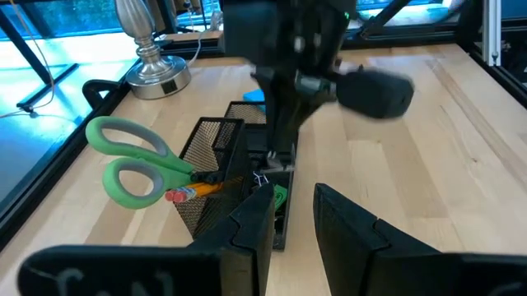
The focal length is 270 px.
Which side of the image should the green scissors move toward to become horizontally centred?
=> right
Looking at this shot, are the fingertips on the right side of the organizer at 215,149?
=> yes
